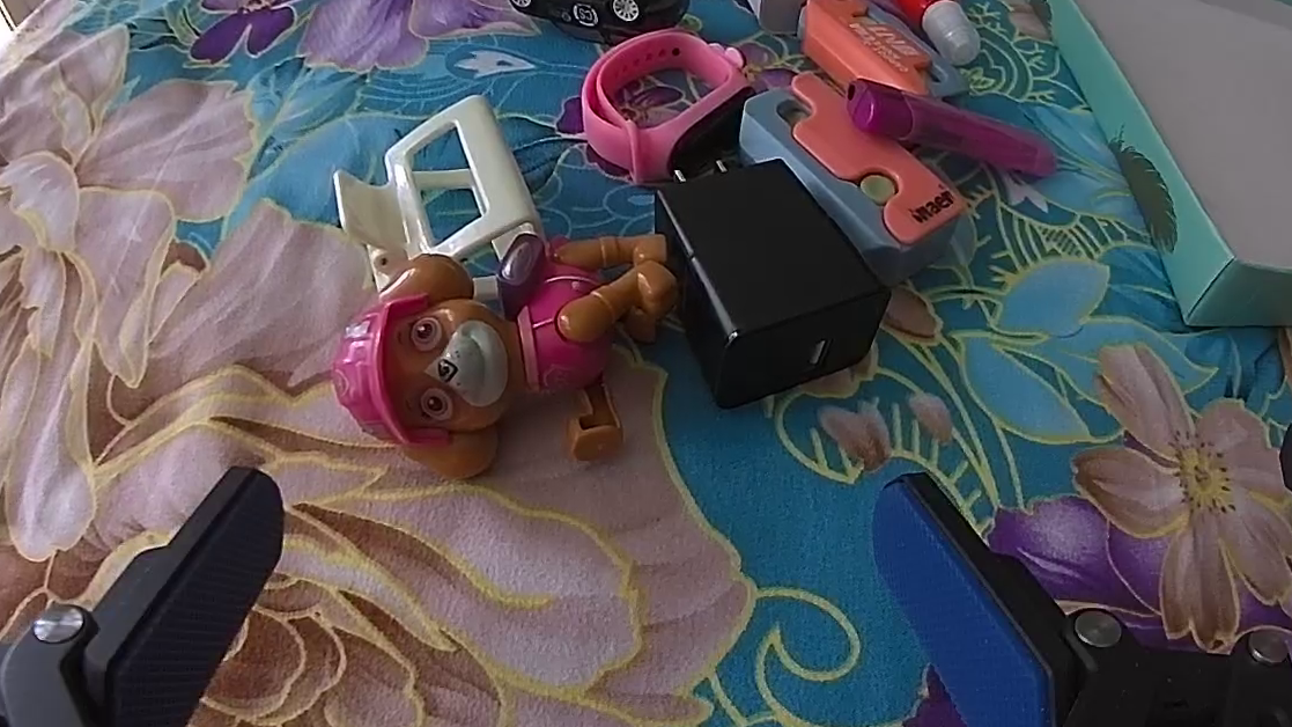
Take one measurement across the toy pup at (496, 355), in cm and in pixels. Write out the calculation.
Actual size: about 7.4 cm
Edges: (333, 378), (653, 334)
Apparent size = sqrt((653 - 333)^2 + (378 - 334)^2) = 323 px
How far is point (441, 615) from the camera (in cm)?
13.9
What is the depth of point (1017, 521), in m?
0.134
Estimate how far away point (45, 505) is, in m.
0.159
